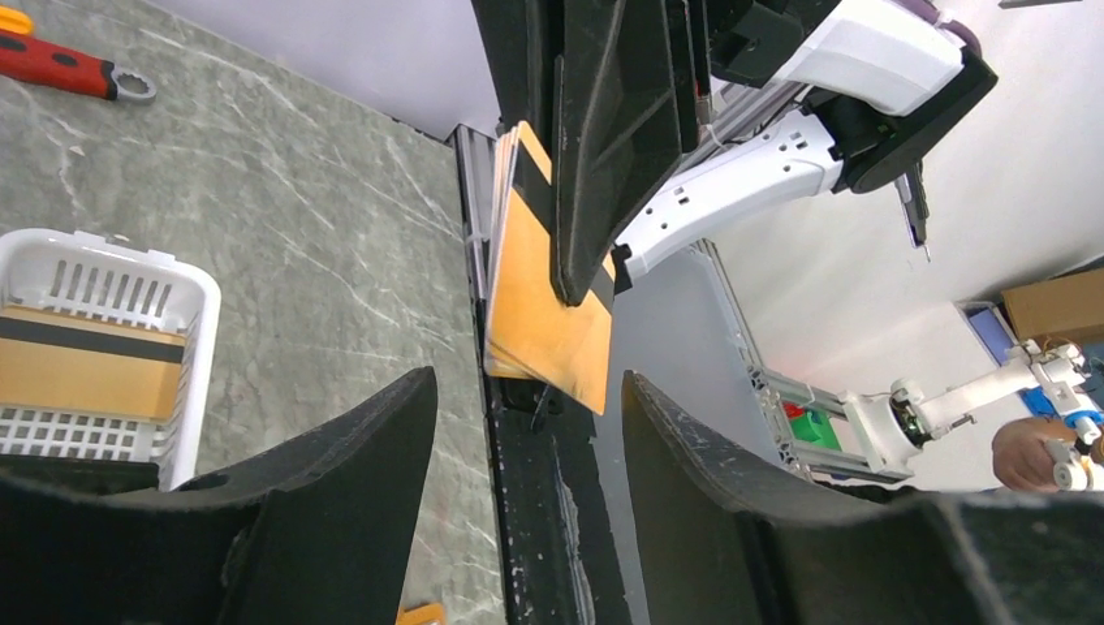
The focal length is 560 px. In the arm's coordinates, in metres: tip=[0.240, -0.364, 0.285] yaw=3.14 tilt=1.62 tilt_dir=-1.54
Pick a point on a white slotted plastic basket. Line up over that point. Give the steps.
White slotted plastic basket: at (70, 274)
Where the gripper would land: (527, 381)
Offset right in the picture ~ -0.162 m
Offset up in the picture ~ 0.148 m
Picture right, in the arm's axes = (cos(yaw), sin(yaw)) = (cos(3.14), sin(3.14)) = (-1.000, 0.002)
Picture up, in the arm's axes = (-sin(yaw), cos(yaw)) = (-0.002, -1.000)
Move = offset right * picture right + offset up * picture up = -0.162 * (-1.000, 0.002) + 0.148 * (-0.002, -1.000) = (0.162, -0.148) m
New position = tip + move = (0.240, -0.364) + (0.162, -0.148) = (0.402, -0.512) m
Length of the move = sqrt(0.162**2 + (-0.148)**2) = 0.219 m
Lined up before moving (within 0.02 m)? 0.219 >= 0.02, so no
